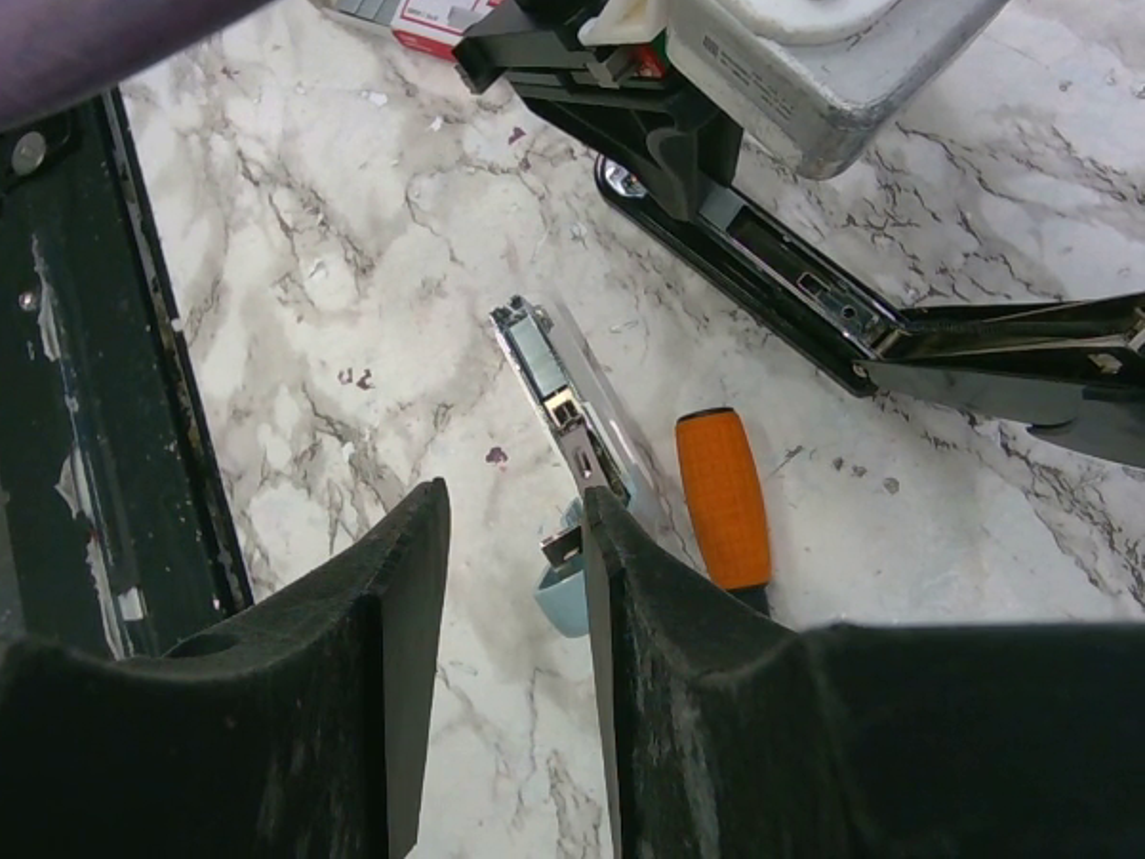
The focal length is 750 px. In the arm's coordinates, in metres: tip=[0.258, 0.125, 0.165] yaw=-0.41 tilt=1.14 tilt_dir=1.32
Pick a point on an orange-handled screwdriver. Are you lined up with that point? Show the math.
Orange-handled screwdriver: at (723, 492)
Where the gripper would land if lowered vertically: (661, 547)
Error right in the image ≈ 0.028 m
Error up in the image ≈ 0.016 m
Image right, in the arm's axes = (cos(yaw), sin(yaw)) = (cos(-0.41), sin(-0.41)) = (0.917, -0.399)
Image up, in the arm's axes = (-sin(yaw), cos(yaw)) = (0.399, 0.917)
Move = error right · image right + error up · image up = 0.028 · (0.917, -0.399) + 0.016 · (0.399, 0.917) = (0.032, 0.003) m
Target = tip + move = (0.258, 0.125) + (0.032, 0.003) = (0.290, 0.128) m
Length of the move = √(0.032² + 0.003²) = 0.032 m
Lined up (within 0.02 m)? 0.032 ≥ 0.02, so no
